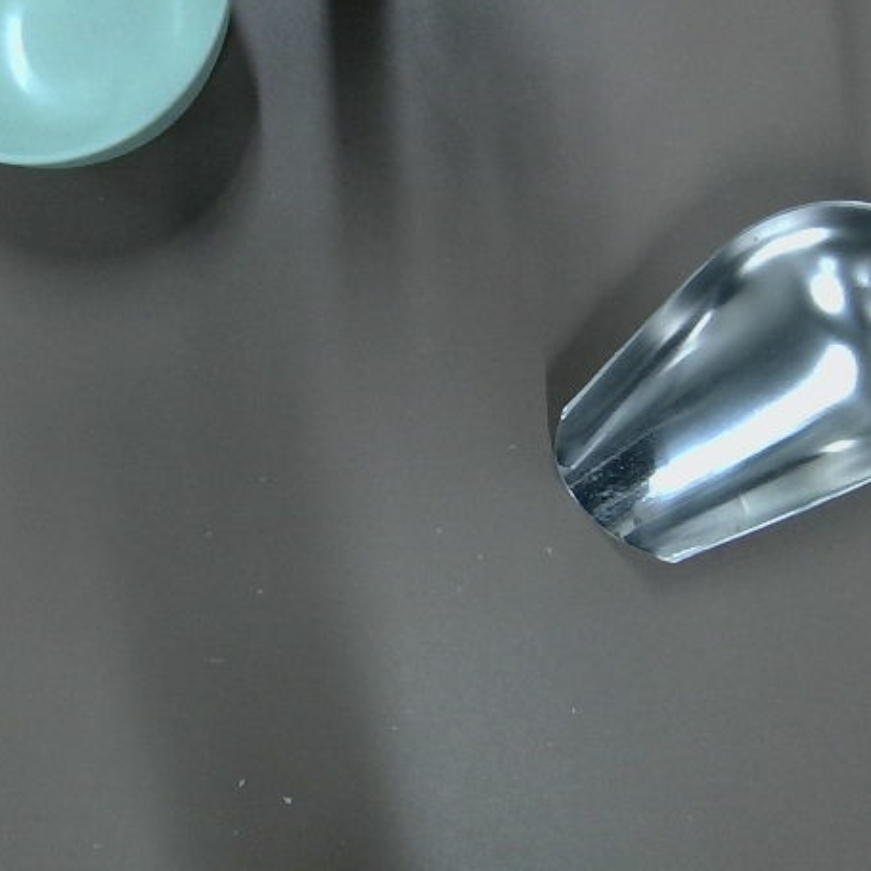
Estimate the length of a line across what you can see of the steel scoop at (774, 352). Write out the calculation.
Physical span ≈ 9.6 cm
Endpoints: (727, 245), (838, 495)
Span in pixels = √((838 − 727)² + (495 − 245)²) = 274 px
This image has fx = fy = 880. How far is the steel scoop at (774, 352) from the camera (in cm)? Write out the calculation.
Distance from the camera = focal length × physical span / span in pixels = 880 × 9.6 / 274 = 30.8 cm
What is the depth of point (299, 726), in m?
0.347
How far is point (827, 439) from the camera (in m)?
0.311
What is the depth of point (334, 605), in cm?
34.5
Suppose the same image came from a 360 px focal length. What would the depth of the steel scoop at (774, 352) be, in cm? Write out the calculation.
Distance from the camera = focal length × physical span / span in pixels = 360 × 9.6 / 274 = 12.6 cm
